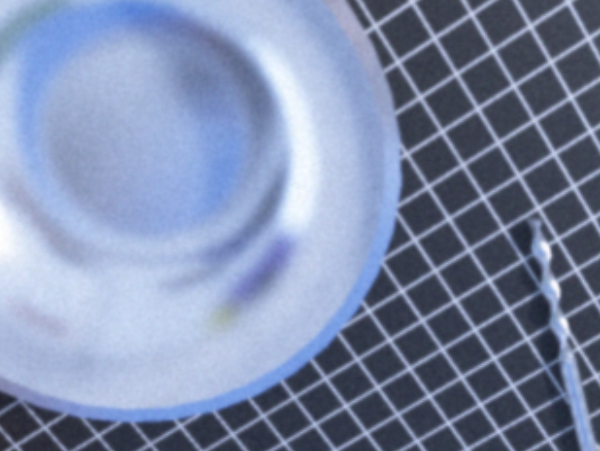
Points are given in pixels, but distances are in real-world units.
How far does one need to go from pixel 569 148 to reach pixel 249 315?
80mm

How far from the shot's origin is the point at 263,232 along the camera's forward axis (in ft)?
0.584

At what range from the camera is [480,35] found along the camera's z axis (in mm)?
170

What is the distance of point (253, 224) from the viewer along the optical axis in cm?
17.9

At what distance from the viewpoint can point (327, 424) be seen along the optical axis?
0.662ft

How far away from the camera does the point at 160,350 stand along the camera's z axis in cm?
17.6

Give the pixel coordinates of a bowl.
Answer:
[115,148]

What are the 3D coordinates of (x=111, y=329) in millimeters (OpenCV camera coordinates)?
(-41, 23, 178)

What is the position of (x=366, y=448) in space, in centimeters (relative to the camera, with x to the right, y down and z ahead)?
(1.7, 5.5, 20.4)

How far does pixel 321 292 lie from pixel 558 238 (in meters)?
0.060

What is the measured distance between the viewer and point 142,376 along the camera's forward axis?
0.566 feet

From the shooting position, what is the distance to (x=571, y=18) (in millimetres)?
169

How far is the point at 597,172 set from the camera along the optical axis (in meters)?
0.180
